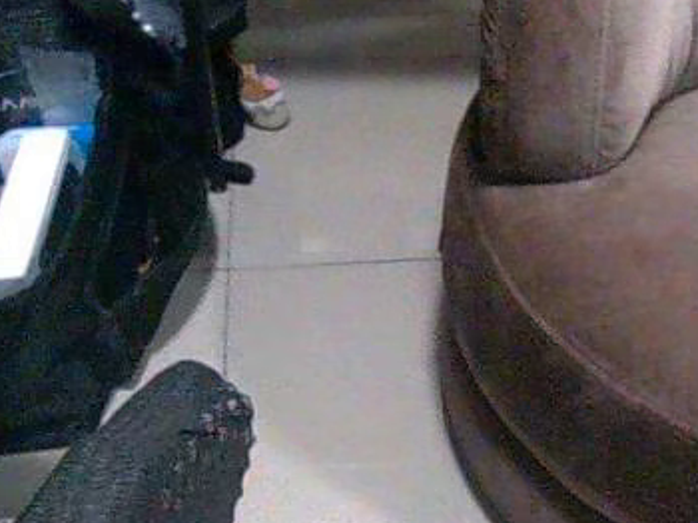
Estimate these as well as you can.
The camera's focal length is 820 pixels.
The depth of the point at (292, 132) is 140.9 centimeters.
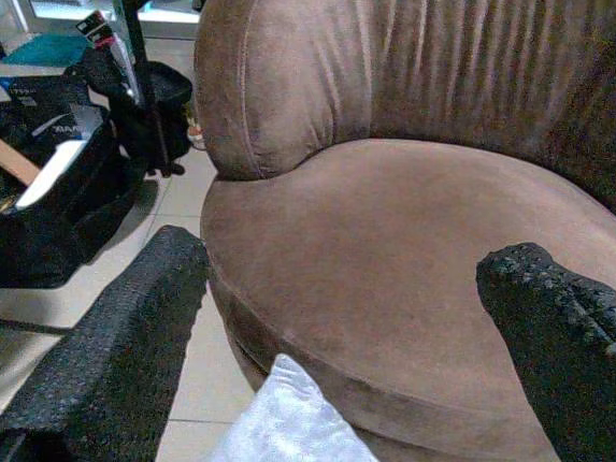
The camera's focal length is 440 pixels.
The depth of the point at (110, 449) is 6.2 centimeters.
